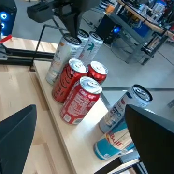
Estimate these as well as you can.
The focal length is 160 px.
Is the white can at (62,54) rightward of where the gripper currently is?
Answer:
No
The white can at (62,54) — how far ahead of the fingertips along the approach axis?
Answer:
33.1 cm
